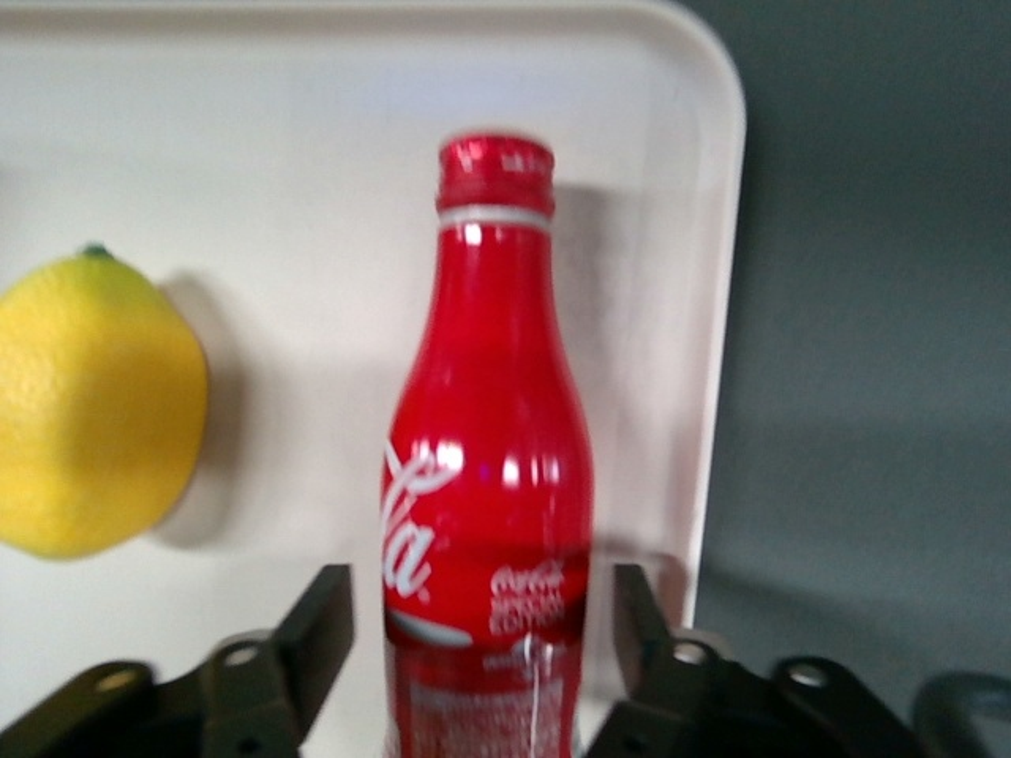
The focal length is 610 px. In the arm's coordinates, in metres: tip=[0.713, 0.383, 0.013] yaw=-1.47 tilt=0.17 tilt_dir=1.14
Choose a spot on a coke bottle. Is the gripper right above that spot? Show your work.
Coke bottle: at (488, 476)
Going straight down, the gripper lands at: (474, 588)
Error right in the picture ≈ 0.011 m
Error up in the picture ≈ 0.035 m
Picture right, in the arm's axes = (cos(yaw), sin(yaw)) = (cos(-1.47), sin(-1.47)) = (0.101, -0.995)
Picture up, in the arm's axes = (-sin(yaw), cos(yaw)) = (0.995, 0.101)
Move = error right × picture right + error up × picture up = 0.011 × (0.101, -0.995) + 0.035 × (0.995, 0.101) = (0.036, -0.007) m
Goal = tip + move = (0.713, 0.383) + (0.036, -0.007) = (0.749, 0.376) m
Length of the move = √(0.036² + (-0.007)²) = 0.037 m
Lined up (within 0.02 m)? 0.037 ≥ 0.02, so no
